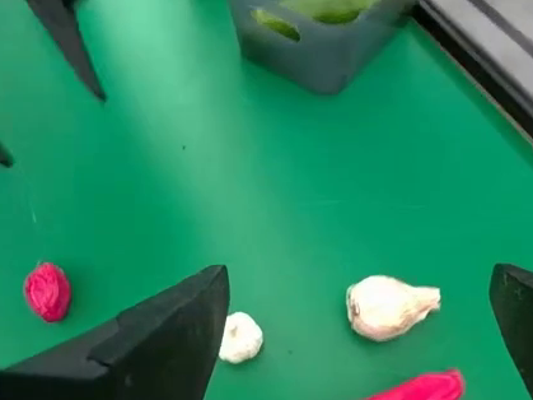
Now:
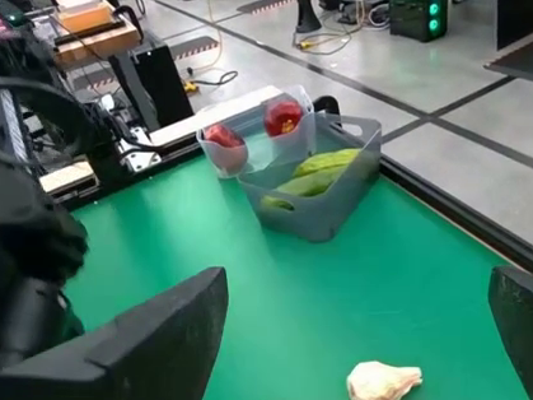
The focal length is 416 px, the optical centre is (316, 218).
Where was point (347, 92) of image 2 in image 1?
out of view
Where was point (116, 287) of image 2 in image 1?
[21, 103]
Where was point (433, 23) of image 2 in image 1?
out of view
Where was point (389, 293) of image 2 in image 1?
[408, 184]
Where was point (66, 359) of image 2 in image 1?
on the gripper
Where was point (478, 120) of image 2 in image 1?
out of view
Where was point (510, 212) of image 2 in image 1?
hidden
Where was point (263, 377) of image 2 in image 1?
[232, 269]
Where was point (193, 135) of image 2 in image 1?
out of view
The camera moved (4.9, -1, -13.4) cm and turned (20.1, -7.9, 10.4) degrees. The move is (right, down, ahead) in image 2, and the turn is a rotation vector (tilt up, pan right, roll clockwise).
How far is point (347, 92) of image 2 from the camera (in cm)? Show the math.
Match in image 1: out of view, so can't triangulate
Estimated depth ≈ 296.0 cm
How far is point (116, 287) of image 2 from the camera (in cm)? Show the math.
Match in image 1: (21, 103)
Lens distortion: small
With the camera's turn undone = (21, 103) rotated by (-20.1, 7.9, -10.4) degrees = (101, 299)
Shift in x = 101 - 116 = -15 px
Pixels from centre = 101 - 316 = -215 px
Depth = (focal length × move right - pixels from centre × move ahead) / shift = (416 × 4.9 - (-215) × (-13.4)) / (-15) = (2038.4 - 2881) / (-15) = -842.6 / (-15) = 56.2 cm
